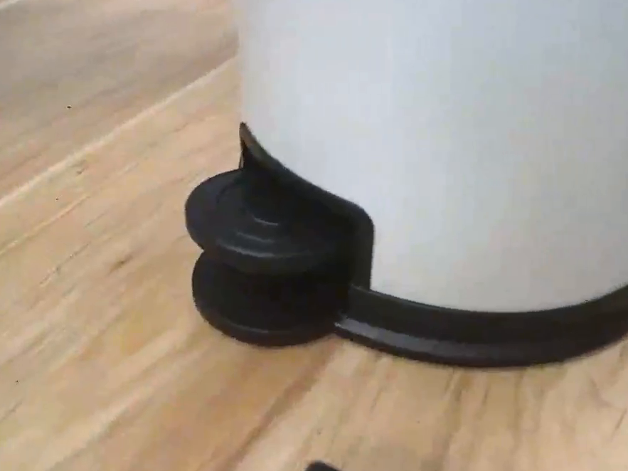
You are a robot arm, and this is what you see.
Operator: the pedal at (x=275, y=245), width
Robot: Approx. 6.4 centimetres
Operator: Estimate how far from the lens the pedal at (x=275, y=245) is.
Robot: Approx. 20.8 centimetres
